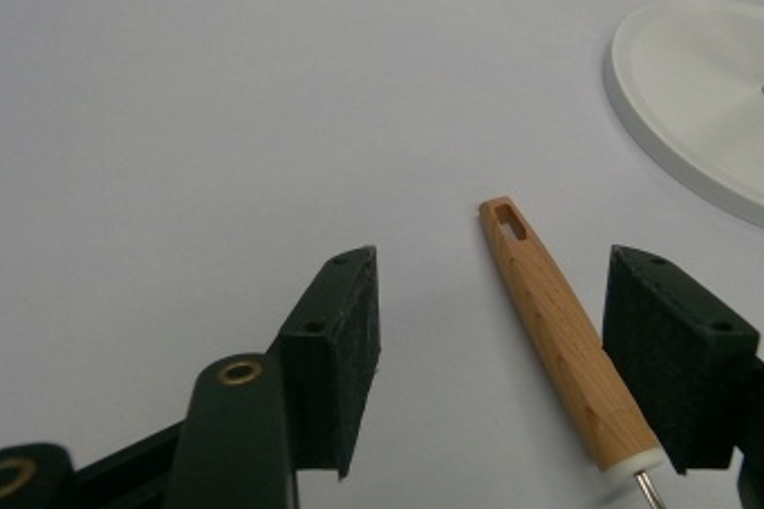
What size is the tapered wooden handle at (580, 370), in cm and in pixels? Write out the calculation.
True size ≈ 11.5 cm
Edge pixels: (486, 202), (637, 471)
Size in pixels = √((637 − 486)² + (471 − 202)²) = 308 px
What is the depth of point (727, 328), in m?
0.071
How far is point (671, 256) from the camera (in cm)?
22.1
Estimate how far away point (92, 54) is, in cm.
25.4
